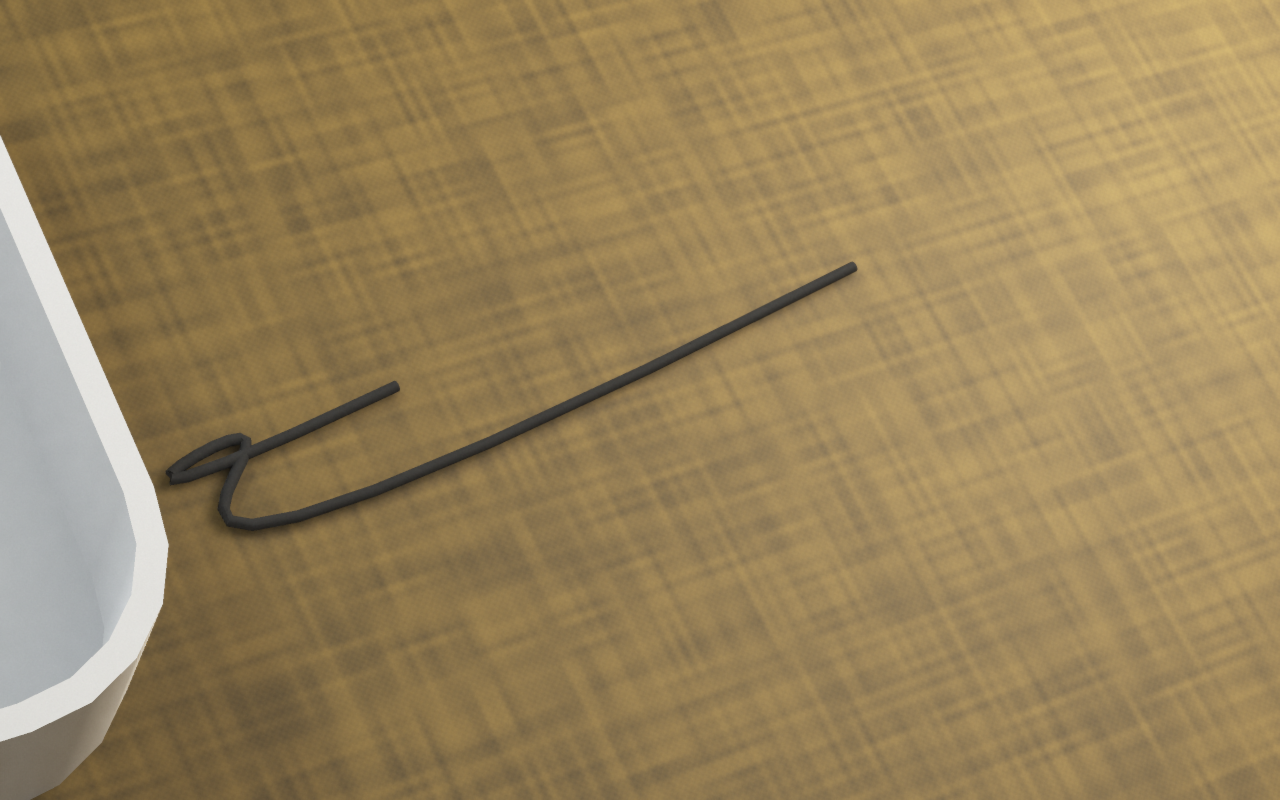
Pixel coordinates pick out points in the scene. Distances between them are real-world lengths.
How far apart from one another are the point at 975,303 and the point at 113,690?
0.309 metres

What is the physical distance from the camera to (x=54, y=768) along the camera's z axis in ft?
2.547

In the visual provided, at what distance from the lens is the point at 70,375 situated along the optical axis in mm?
791

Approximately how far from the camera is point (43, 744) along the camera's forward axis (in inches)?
29.70

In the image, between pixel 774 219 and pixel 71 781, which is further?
pixel 774 219

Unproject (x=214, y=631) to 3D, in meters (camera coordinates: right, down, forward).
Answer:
(-0.109, 0.059, 0.824)

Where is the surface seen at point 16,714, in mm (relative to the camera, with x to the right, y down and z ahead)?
(-144, 73, 742)

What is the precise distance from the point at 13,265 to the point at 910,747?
0.890 feet

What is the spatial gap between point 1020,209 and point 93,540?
1.037ft

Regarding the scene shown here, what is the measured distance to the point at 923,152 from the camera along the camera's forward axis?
3.191ft

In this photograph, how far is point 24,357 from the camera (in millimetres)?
820

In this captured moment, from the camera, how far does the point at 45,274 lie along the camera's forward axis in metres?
0.800

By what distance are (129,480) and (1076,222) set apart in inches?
13.09

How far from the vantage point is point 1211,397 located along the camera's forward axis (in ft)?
3.151

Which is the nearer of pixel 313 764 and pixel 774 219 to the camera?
pixel 313 764

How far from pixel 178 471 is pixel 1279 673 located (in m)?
0.320

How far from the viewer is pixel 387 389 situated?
2.856ft

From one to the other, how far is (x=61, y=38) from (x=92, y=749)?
215 millimetres

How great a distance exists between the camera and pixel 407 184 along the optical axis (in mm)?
909

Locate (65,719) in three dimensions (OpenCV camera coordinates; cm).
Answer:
(-13.4, 7.4, 74.8)

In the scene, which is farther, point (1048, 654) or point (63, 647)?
point (1048, 654)
